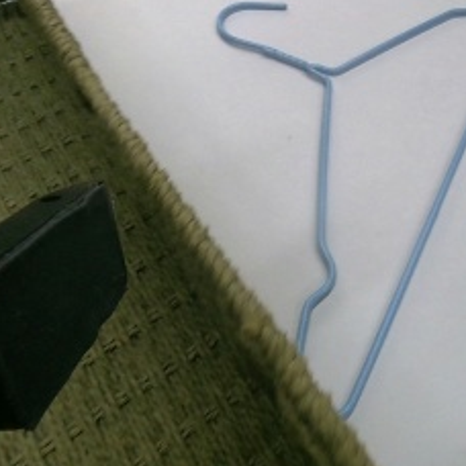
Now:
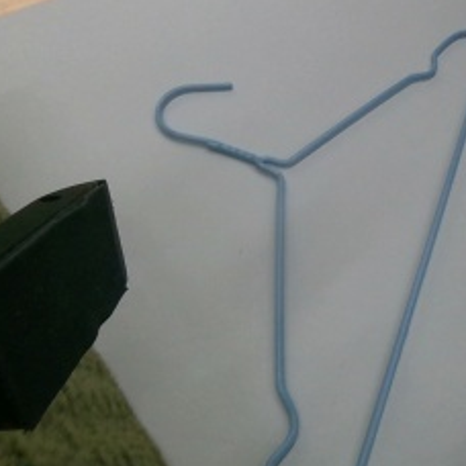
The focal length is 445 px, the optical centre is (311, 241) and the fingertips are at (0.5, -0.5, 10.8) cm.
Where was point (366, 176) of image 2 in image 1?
[406, 89]
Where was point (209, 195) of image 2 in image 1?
[263, 90]
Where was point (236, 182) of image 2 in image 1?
[287, 83]
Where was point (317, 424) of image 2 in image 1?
[352, 277]
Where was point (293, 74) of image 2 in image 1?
[343, 1]
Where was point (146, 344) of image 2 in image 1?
[202, 201]
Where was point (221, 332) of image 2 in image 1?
[269, 198]
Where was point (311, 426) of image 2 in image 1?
[347, 278]
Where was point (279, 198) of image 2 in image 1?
[326, 99]
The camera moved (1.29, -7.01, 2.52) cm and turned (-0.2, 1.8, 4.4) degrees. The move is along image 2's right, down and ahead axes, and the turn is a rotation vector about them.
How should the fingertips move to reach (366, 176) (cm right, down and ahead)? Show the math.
In image 1: (406, 89)
Lens distortion: small
Corrected for the turn = (406, 89) rotated by (0.2, -1.8, -4.4) degrees = (380, 82)
Parallax in y = 82 - 176 = -94 px
Pixels from centre = 82 - 241 = -159 px
Depth = (focal length · move down - pixels from centre · move ahead) / parallax = (445 · (-7.01) - (-159) · 2.52) / (-94) = (-3119.45 - (-400.68)) / (-94) = -2718.77 / (-94) = 28.9 cm
Right of the camera = (x - centre x) · depth / focal length = (366 - 311) · 28.9 / 445 = 3.6 cm
Down from the camera = (y - centre y) · depth / focal length = (176 - 241) · 28.9 / 445 = -4.2 cm
From the fingertips = (right, down, depth) - fingertips = (3.6, -4.2, 28.9) - (0.5, -0.5, 10.8) = (3.1, -3.7, 18.1) cm
Would closing now pinch that exact spot? no
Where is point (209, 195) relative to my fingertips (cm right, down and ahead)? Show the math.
In image 1: (263, 90)
Lens distortion: small
Corrected for the turn = (263, 90) rotated by (0.2, -1.8, -4.4) degrees = (237, 92)
Parallax in y = 92 - 195 = -103 px
Pixels from centre = 92 - 241 = -149 px
Depth = (focal length · move down - pixels from centre · move ahead) / parallax = (445 · (-7.01) - (-149) · 2.52) / (-103) = (-3119.45 - (-375.48)) / (-103) = -2743.97 / (-103) = 26.6 cm
Right of the camera = (x - centre x) · depth / focal length = (209 - 311) · 26.6 / 445 = -6.1 cm
Down from the camera = (y - centre y) · depth / focal length = (195 - 241) · 26.6 / 445 = -2.7 cm
From the fingertips = (right, down, depth) - fingertips = (-6.1, -2.7, 26.6) - (0.5, -0.5, 10.8) = (-6.6, -2.2, 15.8) cm
Would closing now pinch that exact spot? no
